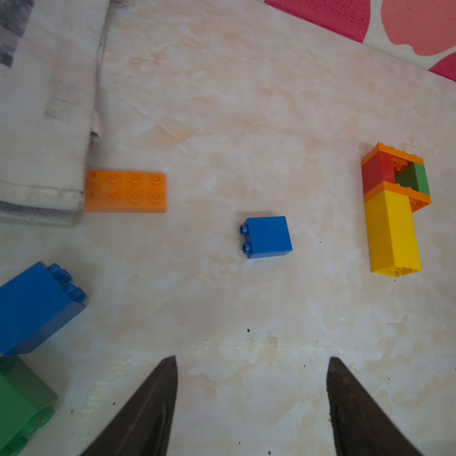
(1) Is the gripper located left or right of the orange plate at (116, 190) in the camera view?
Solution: right
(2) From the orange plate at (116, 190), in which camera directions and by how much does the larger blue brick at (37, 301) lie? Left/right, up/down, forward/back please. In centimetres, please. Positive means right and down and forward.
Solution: (-1.8, 6.8, -5.4)
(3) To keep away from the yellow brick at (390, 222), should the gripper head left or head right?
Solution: left
